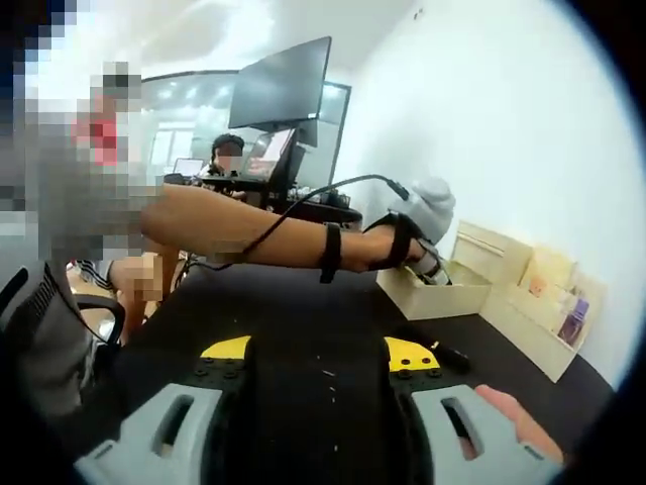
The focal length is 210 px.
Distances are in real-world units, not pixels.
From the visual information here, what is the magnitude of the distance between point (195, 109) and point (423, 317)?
3.15 metres

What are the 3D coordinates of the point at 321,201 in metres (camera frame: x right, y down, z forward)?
(0.001, -0.294, 1.528)

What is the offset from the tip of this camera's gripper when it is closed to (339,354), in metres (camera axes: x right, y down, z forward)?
(0.006, 0.050, 0.053)

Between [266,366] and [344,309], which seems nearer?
[266,366]

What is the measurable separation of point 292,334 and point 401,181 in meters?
1.02

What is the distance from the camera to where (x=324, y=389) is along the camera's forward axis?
137 millimetres

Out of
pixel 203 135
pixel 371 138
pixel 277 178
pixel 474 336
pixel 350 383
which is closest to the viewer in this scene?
pixel 350 383

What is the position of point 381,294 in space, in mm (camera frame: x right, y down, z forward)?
(95, 83, 323)

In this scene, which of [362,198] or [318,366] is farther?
[362,198]

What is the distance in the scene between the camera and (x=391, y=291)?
316 millimetres

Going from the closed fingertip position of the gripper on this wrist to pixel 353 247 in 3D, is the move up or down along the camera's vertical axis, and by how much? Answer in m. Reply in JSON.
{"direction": "up", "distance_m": 0.050}

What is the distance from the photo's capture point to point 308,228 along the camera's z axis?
235mm

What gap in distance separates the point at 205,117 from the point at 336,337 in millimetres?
2967

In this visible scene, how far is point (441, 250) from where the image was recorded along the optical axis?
0.69 meters

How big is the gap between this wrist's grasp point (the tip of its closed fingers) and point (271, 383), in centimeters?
7.1

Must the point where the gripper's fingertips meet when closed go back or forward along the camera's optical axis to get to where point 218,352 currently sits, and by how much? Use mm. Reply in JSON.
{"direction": "back", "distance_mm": 44}

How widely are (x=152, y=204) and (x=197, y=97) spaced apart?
3.02 metres

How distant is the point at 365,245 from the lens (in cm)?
24.3

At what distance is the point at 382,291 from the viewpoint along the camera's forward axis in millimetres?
336

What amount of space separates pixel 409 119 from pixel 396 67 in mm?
582

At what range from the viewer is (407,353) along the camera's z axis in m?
0.08

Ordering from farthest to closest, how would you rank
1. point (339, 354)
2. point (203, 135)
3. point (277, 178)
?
point (203, 135) > point (277, 178) > point (339, 354)

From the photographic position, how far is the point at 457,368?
0.543 feet

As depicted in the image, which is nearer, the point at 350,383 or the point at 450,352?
the point at 350,383

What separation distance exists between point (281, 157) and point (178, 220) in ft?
1.90

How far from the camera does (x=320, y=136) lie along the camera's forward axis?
2397mm

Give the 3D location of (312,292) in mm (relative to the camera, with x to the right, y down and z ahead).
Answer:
(-12, 70, 291)
